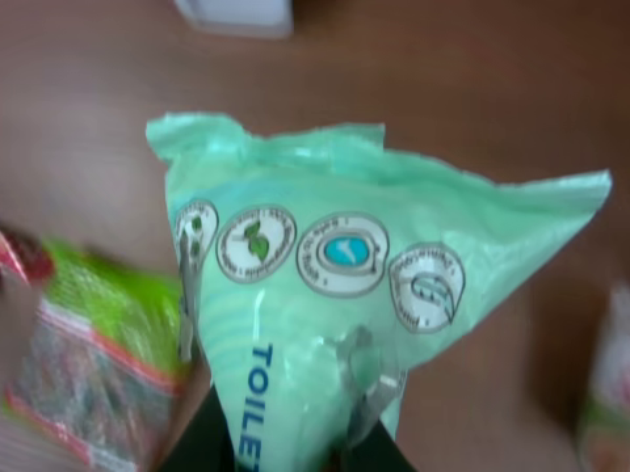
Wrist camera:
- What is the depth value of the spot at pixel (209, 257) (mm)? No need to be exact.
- 74 mm
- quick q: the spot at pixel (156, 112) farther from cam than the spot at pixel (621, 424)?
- yes
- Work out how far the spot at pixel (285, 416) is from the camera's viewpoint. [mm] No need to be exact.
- 61 mm
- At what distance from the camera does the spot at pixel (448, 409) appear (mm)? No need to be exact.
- 312 mm
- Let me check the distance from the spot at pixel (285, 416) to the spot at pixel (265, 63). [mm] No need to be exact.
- 323 mm
